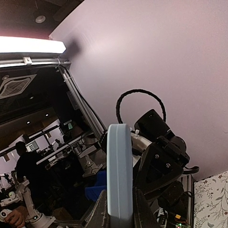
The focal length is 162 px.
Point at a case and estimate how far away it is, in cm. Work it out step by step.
Position in the image: (119, 176)
Opposite edges: (106, 175), (132, 175)
Size in the image = 132 - 106 = 26 px
True size ~ 1.2 cm
Depth = focal length * true size / size in the image = 162 * 1.2 / 26 = 7.5 cm
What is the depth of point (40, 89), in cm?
445.6
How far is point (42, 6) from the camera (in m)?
1.982
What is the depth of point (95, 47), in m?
0.663
